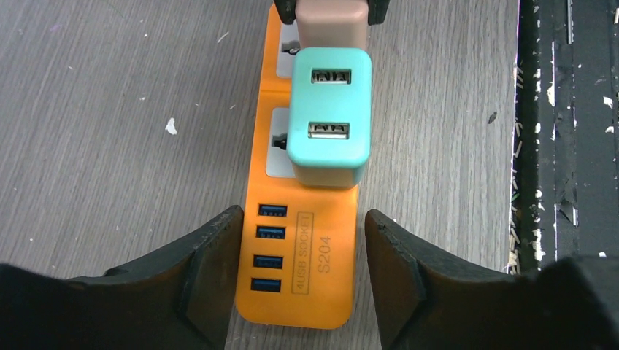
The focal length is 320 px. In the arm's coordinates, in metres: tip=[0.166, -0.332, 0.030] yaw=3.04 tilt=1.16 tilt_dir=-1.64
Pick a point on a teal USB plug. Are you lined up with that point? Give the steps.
Teal USB plug: pixel (329, 118)
Spot straight below the gripper: (303, 214)
Offset right in the picture ≈ 0.013 m
Offset up in the picture ≈ 0.018 m
Picture right, in the arm's axes = (cos(yaw), sin(yaw)) = (cos(3.04), sin(3.04)) = (-0.995, 0.101)
Picture up, in the arm's axes = (-sin(yaw), cos(yaw)) = (-0.101, -0.995)
Move = offset right × picture right + offset up × picture up = 0.013 × (-0.995, 0.101) + 0.018 × (-0.101, -0.995) = (-0.015, -0.017) m
Goal = tip + move = (0.166, -0.332) + (-0.015, -0.017) = (0.151, -0.349) m
Length of the move = √((-0.015)² + (-0.017)²) = 0.023 m
Lined up (within 0.02 m)? 0.023 ≥ 0.02, so no
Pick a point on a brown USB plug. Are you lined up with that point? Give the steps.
Brown USB plug: pixel (331, 20)
Spot straight below the gripper: (303, 214)
Offset right in the picture ≈ 0.015 m
Offset up in the picture ≈ 0.055 m
Picture right, in the arm's axes = (cos(yaw), sin(yaw)) = (cos(3.04), sin(3.04)) = (-0.995, 0.101)
Picture up, in the arm's axes = (-sin(yaw), cos(yaw)) = (-0.101, -0.995)
Move = offset right × picture right + offset up × picture up = 0.015 × (-0.995, 0.101) + 0.055 × (-0.101, -0.995) = (-0.020, -0.053) m
Goal = tip + move = (0.166, -0.332) + (-0.020, -0.053) = (0.146, -0.385) m
Length of the move = √((-0.020)² + (-0.053)²) = 0.057 m
Lined up (within 0.02 m)? 0.057 ≥ 0.02, so no
